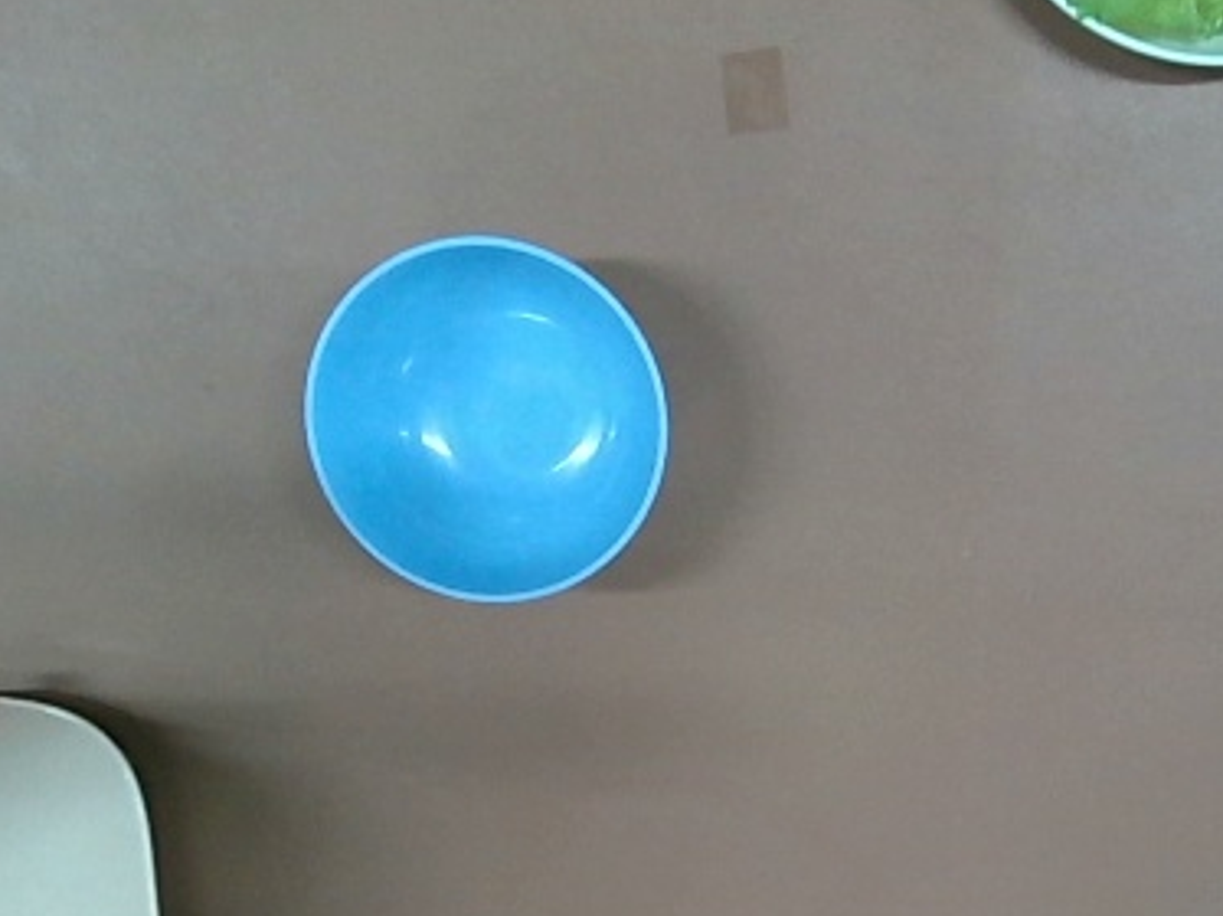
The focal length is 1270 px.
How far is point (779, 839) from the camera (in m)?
0.56
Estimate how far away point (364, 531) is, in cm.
48.0
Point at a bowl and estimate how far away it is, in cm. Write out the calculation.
Position in the image: (485, 390)
Edges: (485, 237), (485, 600)
Apparent size = 600 - 237 = 363 px
Physical size ≈ 13.5 cm
Depth = focal length * physical size / apparent size = 1270 * 13.5 / 363 = 47.2 cm
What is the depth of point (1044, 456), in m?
0.52
